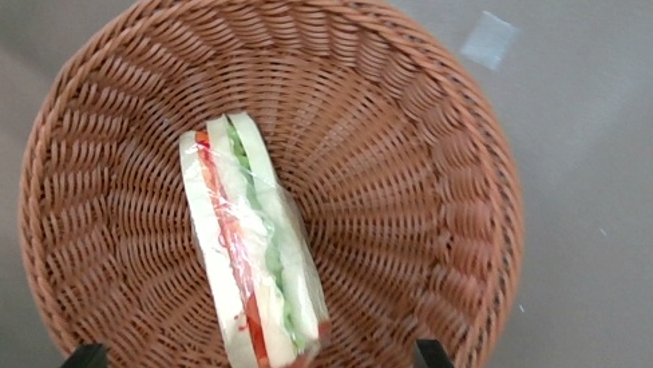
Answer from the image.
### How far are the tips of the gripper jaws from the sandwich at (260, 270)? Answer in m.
I estimate 0.090 m.

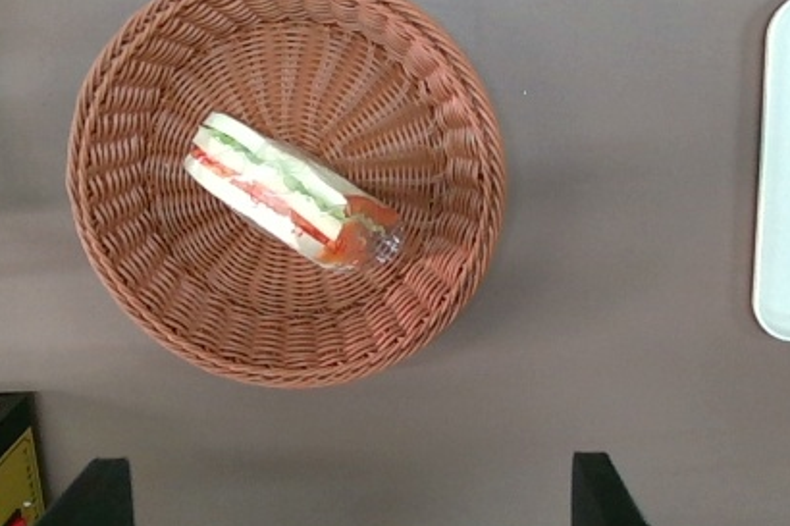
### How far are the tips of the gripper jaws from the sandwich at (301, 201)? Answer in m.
I estimate 0.300 m.

